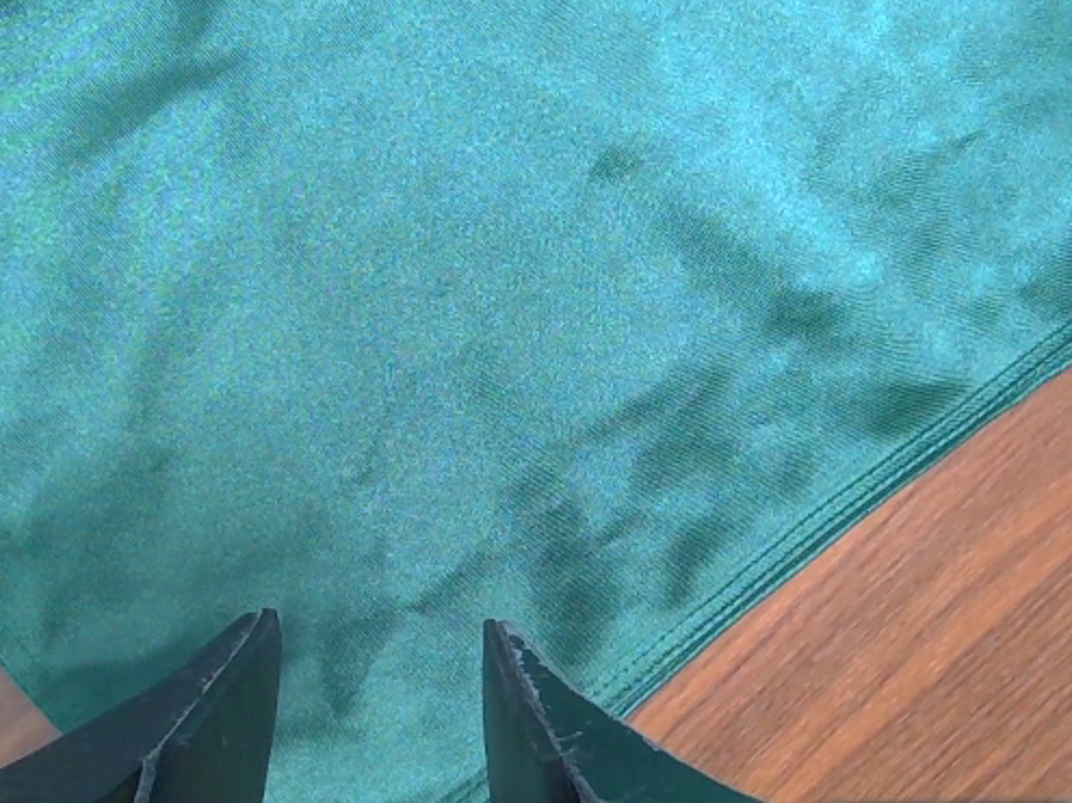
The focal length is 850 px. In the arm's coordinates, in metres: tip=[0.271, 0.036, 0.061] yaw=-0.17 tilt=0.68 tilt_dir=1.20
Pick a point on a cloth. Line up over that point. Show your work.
Cloth: at (412, 297)
Where the gripper would land: (352, 566)
Error right in the picture ≈ 0.014 m
Error up in the picture ≈ 0.061 m
Picture right, in the arm's axes = (cos(yaw), sin(yaw)) = (cos(-0.17), sin(-0.17)) = (0.986, -0.169)
Picture up, in the arm's axes = (-sin(yaw), cos(yaw)) = (0.169, 0.986)
Move = error right × picture right + error up × picture up = 0.014 × (0.986, -0.169) + 0.061 × (0.169, 0.986) = (0.024, 0.058) m
Target = tip + move = (0.271, 0.036) + (0.024, 0.058) = (0.295, 0.094) m
Distance to move = √(0.024² + 0.058²) = 0.063 m
Lined up before moving (within 0.02 m)? 0.063 ≥ 0.02, so no
